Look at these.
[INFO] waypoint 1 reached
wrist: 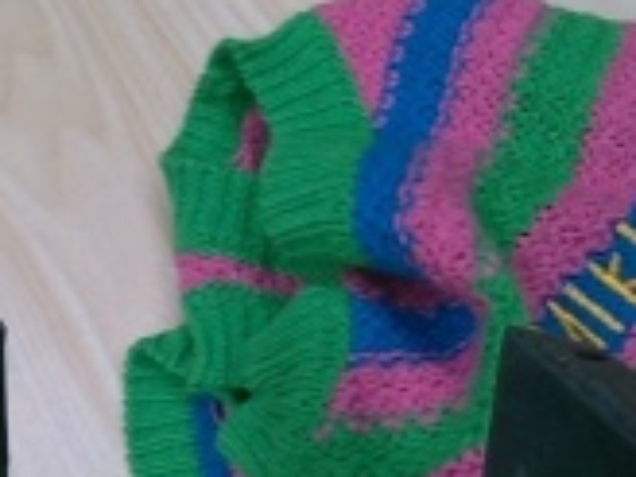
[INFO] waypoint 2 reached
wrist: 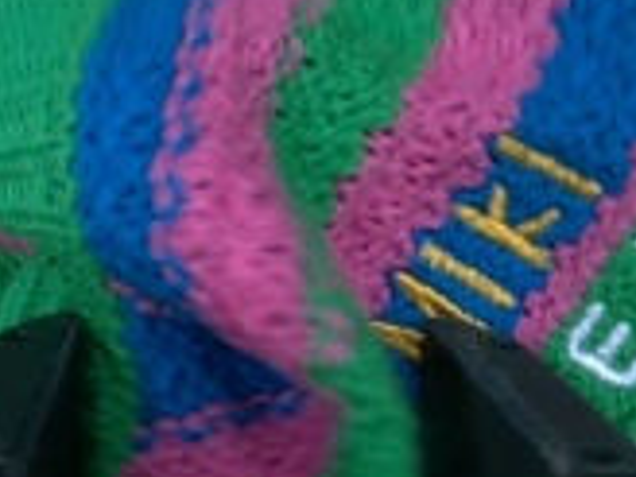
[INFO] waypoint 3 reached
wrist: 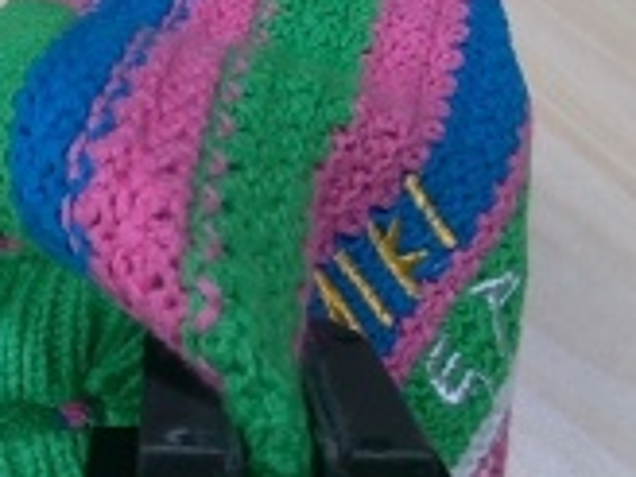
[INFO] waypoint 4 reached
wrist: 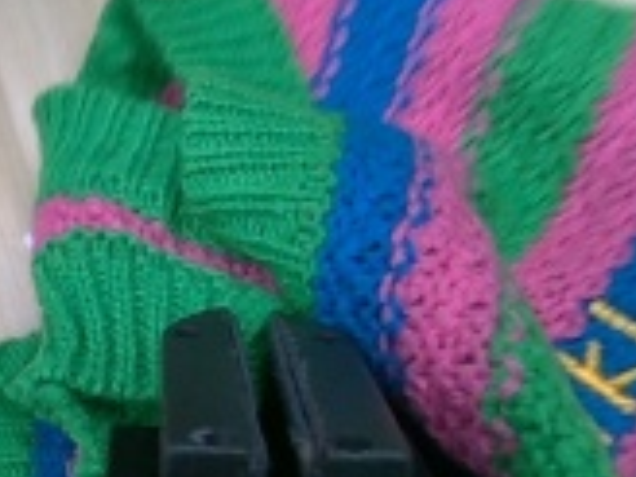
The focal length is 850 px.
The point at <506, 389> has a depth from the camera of 8.8 cm.
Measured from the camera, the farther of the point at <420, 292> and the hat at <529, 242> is the hat at <529, 242>.
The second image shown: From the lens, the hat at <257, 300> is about 8.7 cm away.
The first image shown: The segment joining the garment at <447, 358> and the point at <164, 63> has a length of 13.5 cm.
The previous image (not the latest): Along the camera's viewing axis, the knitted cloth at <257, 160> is 9.5 cm out.
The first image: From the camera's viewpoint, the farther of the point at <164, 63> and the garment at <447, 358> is the point at <164, 63>.
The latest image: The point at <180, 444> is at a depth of 7.2 cm.
